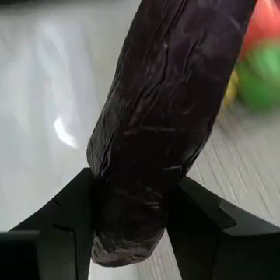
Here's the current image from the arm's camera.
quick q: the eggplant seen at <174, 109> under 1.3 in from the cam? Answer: No
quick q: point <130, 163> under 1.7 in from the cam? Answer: No
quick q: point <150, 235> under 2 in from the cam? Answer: No
